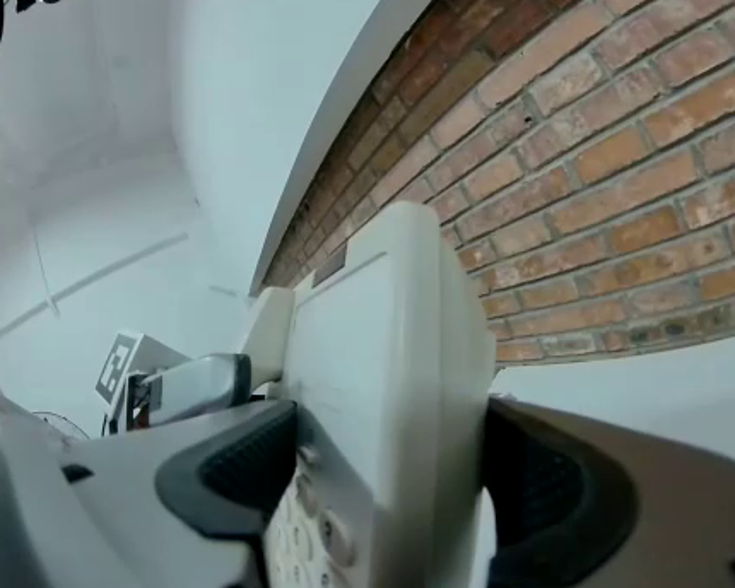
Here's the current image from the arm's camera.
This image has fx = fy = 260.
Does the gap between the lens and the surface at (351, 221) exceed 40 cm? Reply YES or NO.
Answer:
YES
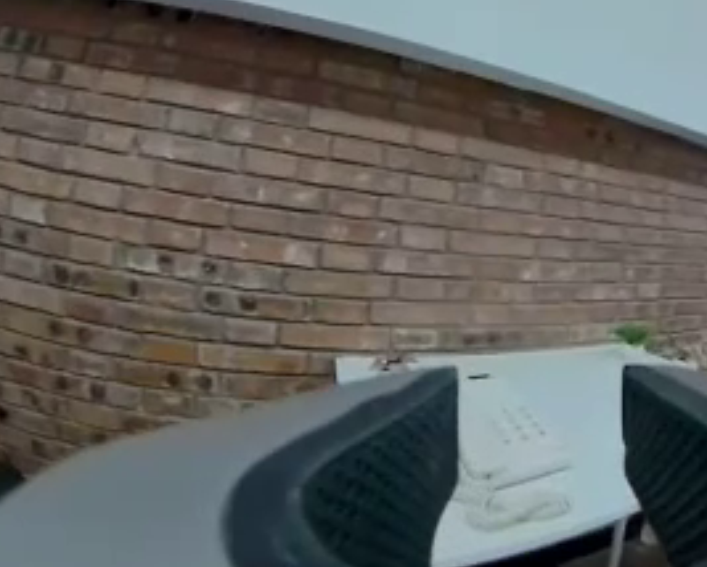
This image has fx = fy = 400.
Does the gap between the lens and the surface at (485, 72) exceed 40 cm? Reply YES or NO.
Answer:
YES
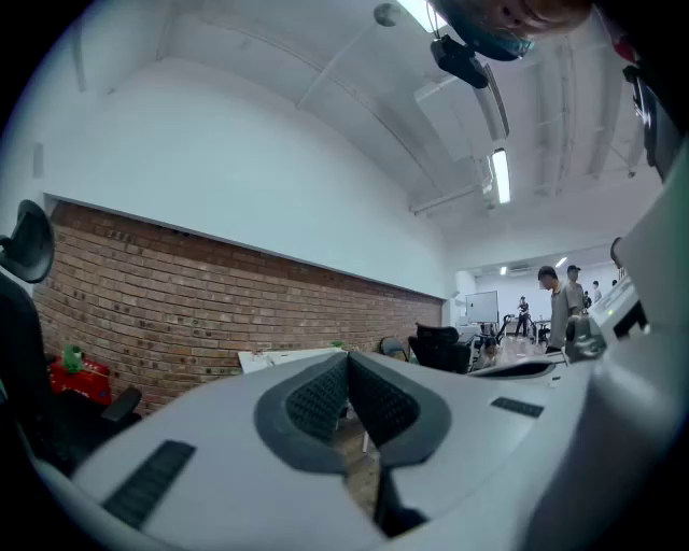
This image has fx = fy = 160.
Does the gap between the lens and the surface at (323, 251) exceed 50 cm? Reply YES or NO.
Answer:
YES
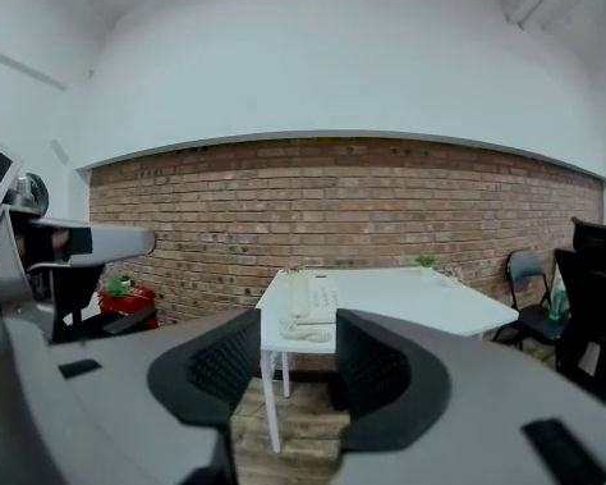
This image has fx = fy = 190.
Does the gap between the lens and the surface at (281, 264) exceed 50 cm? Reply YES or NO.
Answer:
YES
